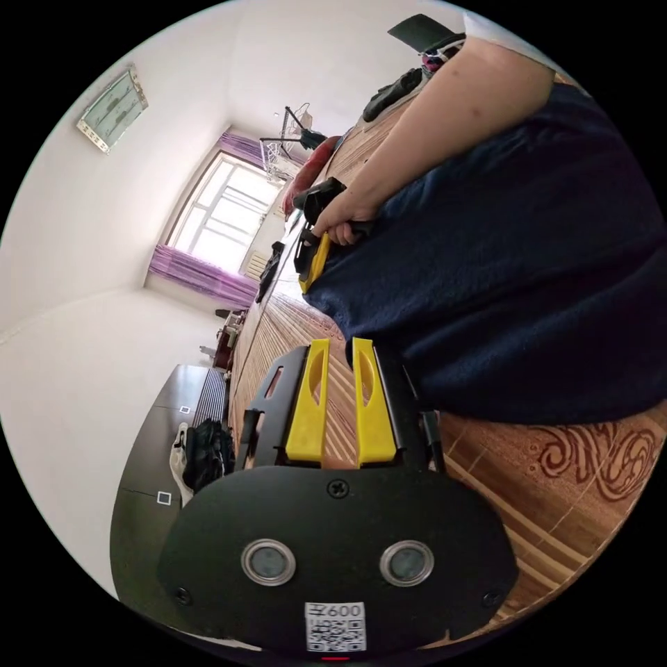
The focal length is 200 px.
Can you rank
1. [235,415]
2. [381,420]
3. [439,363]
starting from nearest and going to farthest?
[381,420] < [439,363] < [235,415]

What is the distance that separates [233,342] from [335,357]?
248.8 cm

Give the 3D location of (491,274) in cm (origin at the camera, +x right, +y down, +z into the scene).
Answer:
(13.1, -5.6, 13.1)

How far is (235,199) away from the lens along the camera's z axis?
399.8 centimetres

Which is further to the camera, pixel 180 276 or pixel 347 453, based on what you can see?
pixel 180 276

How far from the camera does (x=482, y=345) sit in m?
0.129

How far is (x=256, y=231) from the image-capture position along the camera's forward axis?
4.430 meters

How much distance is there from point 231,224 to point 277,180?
5.308 ft

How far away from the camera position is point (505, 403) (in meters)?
0.105

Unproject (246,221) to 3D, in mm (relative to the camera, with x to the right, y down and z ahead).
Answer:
(-2380, -3098, 4295)

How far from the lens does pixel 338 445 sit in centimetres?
25.1

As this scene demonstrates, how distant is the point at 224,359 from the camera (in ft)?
8.269

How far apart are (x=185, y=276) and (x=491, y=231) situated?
18.249ft

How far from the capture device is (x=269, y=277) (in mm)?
1300

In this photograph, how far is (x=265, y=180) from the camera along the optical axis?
4031 mm

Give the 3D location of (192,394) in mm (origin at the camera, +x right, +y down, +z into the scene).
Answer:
(-1493, 566, 1667)

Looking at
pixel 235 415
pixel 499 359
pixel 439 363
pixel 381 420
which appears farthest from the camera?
pixel 235 415

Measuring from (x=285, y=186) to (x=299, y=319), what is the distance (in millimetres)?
5297

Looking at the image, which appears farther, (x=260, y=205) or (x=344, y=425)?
(x=260, y=205)

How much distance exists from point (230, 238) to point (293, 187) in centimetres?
398.6

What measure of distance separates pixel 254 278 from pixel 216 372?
3.214 metres

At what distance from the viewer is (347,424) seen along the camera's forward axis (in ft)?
0.828

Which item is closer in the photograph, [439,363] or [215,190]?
[439,363]
